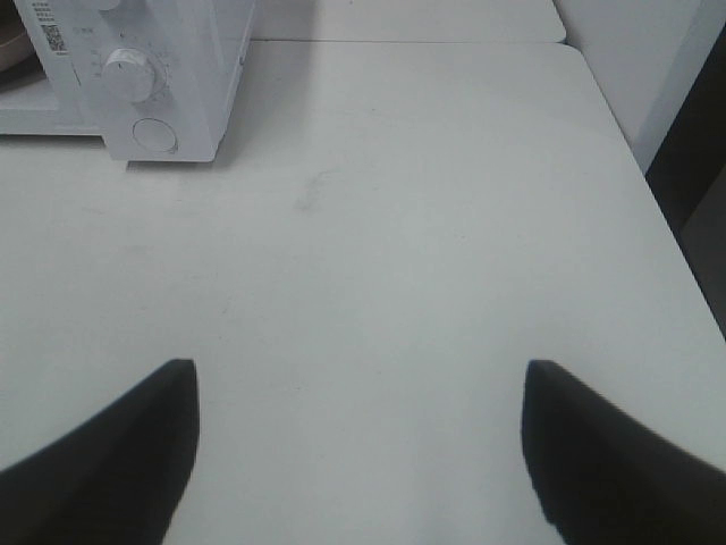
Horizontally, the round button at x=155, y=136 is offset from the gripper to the left.
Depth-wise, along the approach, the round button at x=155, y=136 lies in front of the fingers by 40 centimetres.
